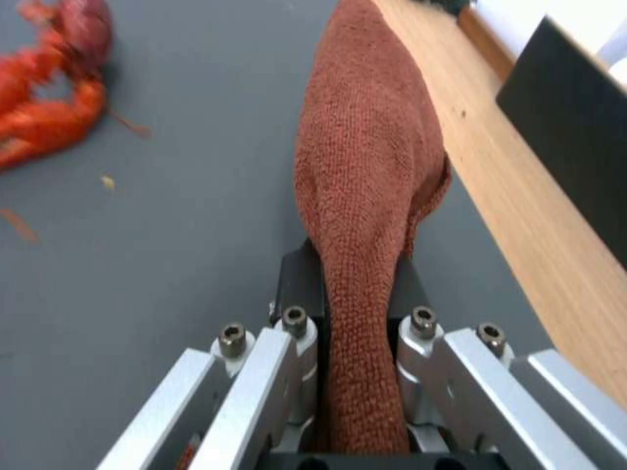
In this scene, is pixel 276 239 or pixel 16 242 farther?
pixel 276 239

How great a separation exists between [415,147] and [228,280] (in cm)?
9.7

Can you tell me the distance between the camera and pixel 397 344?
95mm

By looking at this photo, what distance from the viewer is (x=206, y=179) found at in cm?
17.8

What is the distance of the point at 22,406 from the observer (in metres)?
0.10

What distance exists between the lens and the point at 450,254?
227mm

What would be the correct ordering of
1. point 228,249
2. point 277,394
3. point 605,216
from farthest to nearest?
point 605,216 > point 228,249 > point 277,394

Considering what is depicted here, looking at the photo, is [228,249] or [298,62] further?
[298,62]

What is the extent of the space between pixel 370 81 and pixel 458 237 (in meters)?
0.15

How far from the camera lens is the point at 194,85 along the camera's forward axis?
0.21 meters

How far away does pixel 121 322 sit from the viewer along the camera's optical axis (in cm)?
12.7

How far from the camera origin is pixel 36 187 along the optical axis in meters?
0.14

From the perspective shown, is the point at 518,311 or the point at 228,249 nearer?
the point at 228,249

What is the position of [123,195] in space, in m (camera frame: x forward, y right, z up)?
(0.154, -0.094, 0.015)

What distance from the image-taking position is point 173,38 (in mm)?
228

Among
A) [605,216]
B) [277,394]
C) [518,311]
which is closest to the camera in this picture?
[277,394]

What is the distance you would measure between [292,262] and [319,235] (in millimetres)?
12

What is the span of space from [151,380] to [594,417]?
0.13 metres

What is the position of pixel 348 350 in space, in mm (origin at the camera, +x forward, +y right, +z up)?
(90, 9, -24)

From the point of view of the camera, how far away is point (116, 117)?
0.17m

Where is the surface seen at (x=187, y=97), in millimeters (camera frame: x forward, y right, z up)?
(204, -83, 68)

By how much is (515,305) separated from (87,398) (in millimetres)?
253

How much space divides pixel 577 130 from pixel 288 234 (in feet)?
1.12
